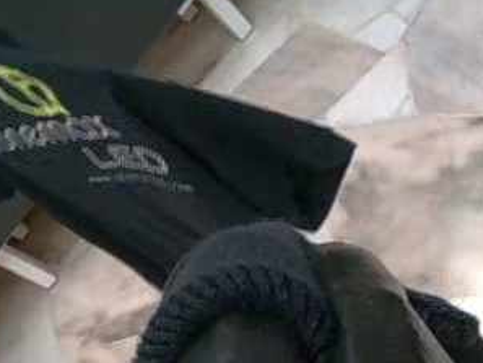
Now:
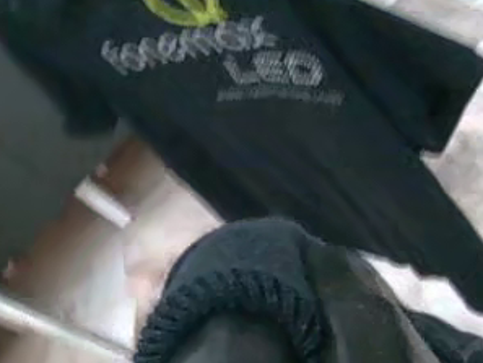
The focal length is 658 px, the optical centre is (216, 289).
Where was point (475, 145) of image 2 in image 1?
[373, 171]
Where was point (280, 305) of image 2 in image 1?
on the gripper
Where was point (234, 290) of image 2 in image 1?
on the gripper
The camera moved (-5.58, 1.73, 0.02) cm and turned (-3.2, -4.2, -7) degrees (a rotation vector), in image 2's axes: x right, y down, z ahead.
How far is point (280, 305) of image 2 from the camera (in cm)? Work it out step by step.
Match in image 1: it moves with the camera, so can't triangulate
Estimated depth ≈ 7.0 cm
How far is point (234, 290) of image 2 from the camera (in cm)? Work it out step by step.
Match in image 1: it moves with the camera, so can't triangulate
Estimated depth ≈ 7.1 cm
